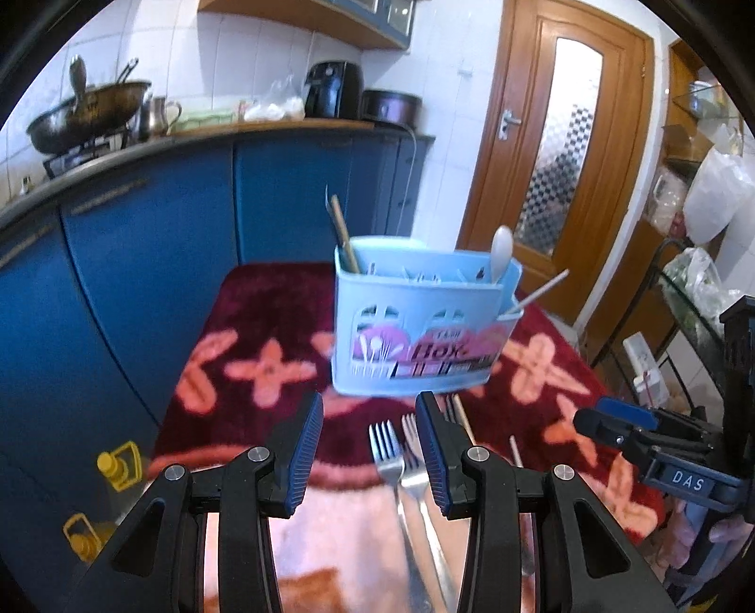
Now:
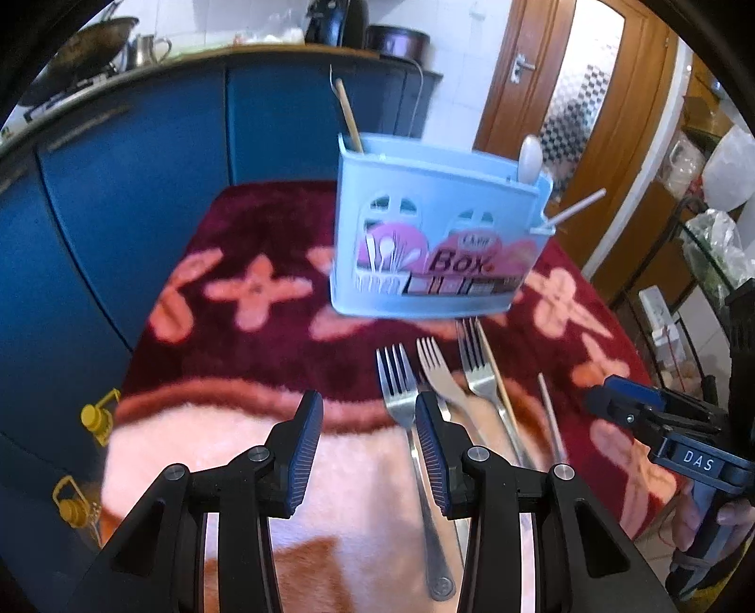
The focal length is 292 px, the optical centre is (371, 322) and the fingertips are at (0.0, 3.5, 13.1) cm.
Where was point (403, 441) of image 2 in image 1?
[391, 496]
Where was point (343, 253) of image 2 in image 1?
[341, 348]
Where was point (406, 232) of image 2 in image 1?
[391, 332]
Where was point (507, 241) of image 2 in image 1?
[478, 329]
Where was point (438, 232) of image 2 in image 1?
[417, 330]
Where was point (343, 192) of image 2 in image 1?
[339, 303]
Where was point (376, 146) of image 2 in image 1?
[367, 255]
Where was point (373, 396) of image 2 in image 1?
[366, 461]
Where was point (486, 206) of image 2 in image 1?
[457, 305]
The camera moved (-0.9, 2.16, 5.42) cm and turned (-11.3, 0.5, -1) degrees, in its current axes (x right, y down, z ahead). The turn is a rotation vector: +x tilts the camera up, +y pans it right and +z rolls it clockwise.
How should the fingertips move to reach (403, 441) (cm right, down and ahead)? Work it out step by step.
Match in image 1: (391, 496)
Lens distortion: noticeable, but triangulation still works here
Without the rotation = (391, 496) rotated by (11.3, -0.5, 1) degrees = (384, 426)
Disparity in x = 384 − 403 = -19 px
Pixels from centre = 384 − 371 = 13 px
Depth = (focal length × move right − pixels from centre × move ahead) ÷ disparity = (292 × (-0.9) − 13 × 5.42) ÷ (-19) = (-262.8 − 70.46) ÷ (-19) = -333.26 ÷ (-19) = 17.5 cm
Right of the camera ≈ 2.1 cm
Down from the camera ≈ 7.6 cm
Offset = (right, down, depth) − fingertips = (2.1, 7.6, 17.5) − (0.0, 3.5, 13.1) = (2.1, 4.1, 4.4) cm
Would the fingertips close on that exact spot? no
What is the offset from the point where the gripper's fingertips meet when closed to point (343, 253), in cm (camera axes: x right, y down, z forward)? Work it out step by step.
Match in image 1: (341, 348)
Lens distortion: small
Without the rotation = (341, 348) rotated by (11.3, -0.5, 1) degrees = (338, 290)
Disparity in y = 290 − 253 = 37 px
Pixels from centre = 290 − 322 = -32 px
Depth = (focal length × move down − pixels from centre × move ahead) ÷ disparity = (292 × 2.16 − (-32) × 5.42) ÷ 37 = (630.72 − (-173.44)) ÷ 37 = 804.16 ÷ 37 = 21.7 cm
Right of the camera = (x − centre x) × depth ÷ focal length = (343 − 371) × 21.7 ÷ 292 = -2.1 cm
Down from the camera = (y − centre y) × depth ÷ focal length = (253 − 322) × 21.7 ÷ 292 = -5.1 cm
Offset = (right, down, depth) − fingertips = (-2.1, -5.1, 21.7) − (0.0, 3.5, 13.1) = (-2.1, -8.6, 8.6) cm
Would the fingertips close on that exact spot? no
